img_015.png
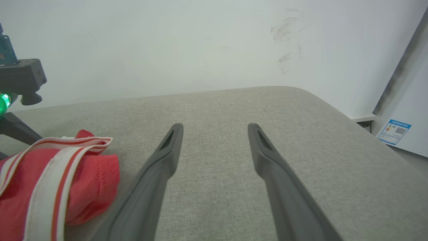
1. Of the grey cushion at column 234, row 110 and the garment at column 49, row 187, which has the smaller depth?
garment
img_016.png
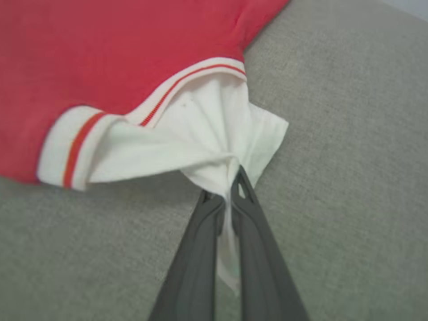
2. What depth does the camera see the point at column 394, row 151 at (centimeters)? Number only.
15.8
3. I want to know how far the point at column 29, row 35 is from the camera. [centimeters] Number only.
16.5
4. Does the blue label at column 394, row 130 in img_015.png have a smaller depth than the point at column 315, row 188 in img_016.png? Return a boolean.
False
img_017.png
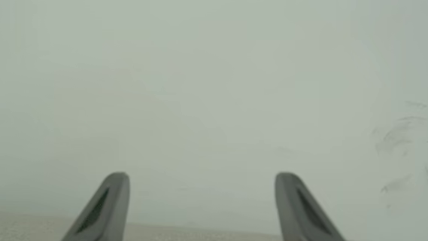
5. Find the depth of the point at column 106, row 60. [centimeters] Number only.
58.9
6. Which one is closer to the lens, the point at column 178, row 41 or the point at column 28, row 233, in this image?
point at column 28, row 233
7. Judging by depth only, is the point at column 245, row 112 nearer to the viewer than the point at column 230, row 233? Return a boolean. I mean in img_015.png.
False
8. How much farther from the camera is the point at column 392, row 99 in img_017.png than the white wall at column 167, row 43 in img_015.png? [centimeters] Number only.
12.6
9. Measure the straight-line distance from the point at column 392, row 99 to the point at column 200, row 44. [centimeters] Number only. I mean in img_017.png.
32.9
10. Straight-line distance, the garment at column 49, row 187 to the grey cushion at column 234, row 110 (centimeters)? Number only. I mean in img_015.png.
26.7
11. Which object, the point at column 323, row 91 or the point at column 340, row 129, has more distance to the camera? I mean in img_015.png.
point at column 323, row 91
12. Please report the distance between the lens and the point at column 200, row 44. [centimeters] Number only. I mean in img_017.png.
59.0
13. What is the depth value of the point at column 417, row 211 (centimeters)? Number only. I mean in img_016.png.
14.1
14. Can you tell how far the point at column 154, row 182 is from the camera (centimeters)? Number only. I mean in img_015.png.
6.9
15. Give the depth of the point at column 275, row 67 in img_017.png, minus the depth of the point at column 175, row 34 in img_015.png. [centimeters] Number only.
11.7
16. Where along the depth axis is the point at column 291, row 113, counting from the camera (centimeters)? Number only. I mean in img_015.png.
30.7
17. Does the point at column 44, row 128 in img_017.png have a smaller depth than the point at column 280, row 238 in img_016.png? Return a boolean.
False
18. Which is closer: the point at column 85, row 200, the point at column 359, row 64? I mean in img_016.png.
point at column 85, row 200
